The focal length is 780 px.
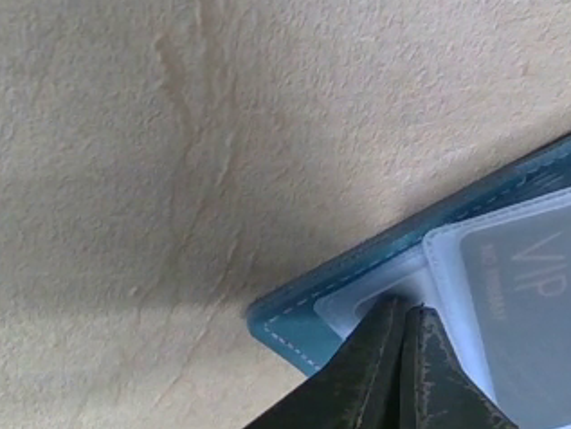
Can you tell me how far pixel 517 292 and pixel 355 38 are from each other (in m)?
0.068

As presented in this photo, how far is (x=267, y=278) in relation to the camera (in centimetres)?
14.3

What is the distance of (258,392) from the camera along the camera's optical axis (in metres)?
0.169

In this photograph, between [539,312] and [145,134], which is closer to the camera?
[145,134]

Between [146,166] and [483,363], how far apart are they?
87mm

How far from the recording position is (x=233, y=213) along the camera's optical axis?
129 millimetres

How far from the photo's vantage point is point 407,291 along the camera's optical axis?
0.146 metres

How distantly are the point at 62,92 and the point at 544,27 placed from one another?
0.226ft

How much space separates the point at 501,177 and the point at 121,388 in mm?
82

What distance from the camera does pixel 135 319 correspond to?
0.469ft

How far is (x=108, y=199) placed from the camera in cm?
12.1

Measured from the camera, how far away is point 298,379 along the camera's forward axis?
0.169m

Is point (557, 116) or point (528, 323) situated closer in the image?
point (557, 116)

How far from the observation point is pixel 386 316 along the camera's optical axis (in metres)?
0.132

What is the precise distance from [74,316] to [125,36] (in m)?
0.056

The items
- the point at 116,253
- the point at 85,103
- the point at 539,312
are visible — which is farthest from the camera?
the point at 539,312

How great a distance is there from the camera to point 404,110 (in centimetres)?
12.0

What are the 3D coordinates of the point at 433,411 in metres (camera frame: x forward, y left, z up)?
(0.090, -0.017, -0.023)

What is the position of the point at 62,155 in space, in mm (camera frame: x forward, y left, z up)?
(113, 30, 8)

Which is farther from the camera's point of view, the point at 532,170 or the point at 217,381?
the point at 217,381

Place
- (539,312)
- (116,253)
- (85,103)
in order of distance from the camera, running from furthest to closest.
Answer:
(539,312), (116,253), (85,103)

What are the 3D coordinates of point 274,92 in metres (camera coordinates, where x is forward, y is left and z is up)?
(0.113, 0.001, 0.017)

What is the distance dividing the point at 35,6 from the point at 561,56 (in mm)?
75
